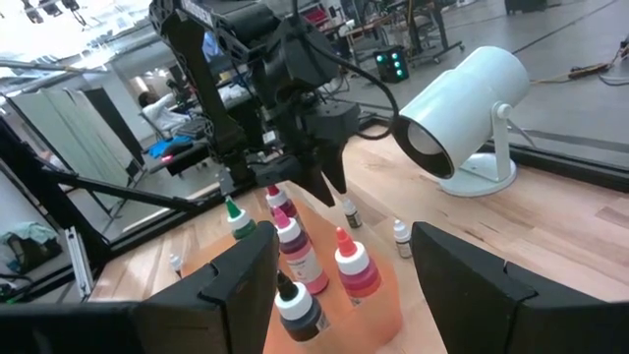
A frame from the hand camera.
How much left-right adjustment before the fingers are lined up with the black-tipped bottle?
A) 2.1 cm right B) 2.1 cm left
B)
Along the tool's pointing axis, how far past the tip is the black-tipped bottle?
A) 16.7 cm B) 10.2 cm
B)
